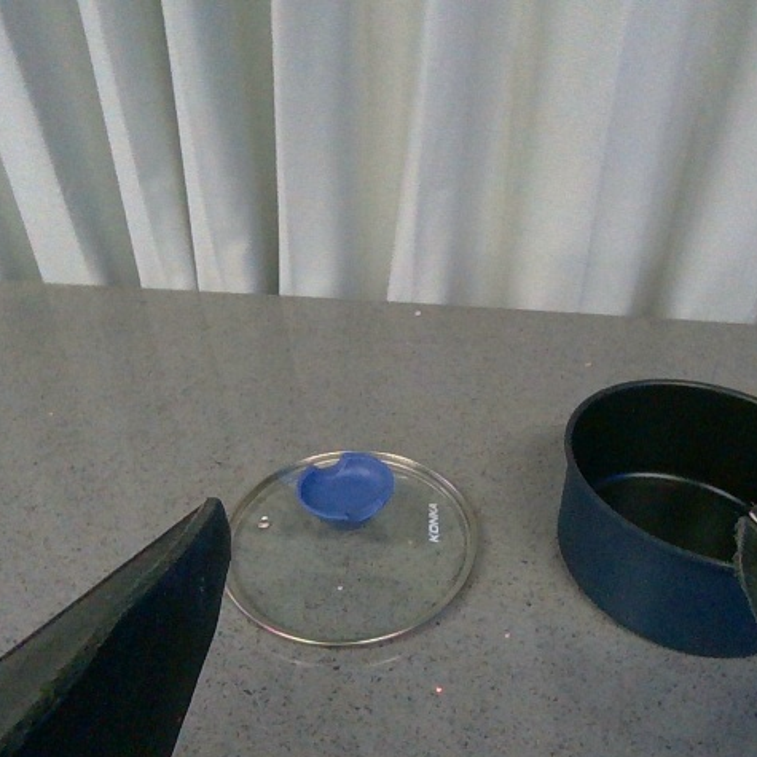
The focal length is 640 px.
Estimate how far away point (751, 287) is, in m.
0.69
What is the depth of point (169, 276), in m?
0.75
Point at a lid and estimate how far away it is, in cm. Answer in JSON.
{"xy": [345, 561], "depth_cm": 40.3}
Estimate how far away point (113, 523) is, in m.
0.43
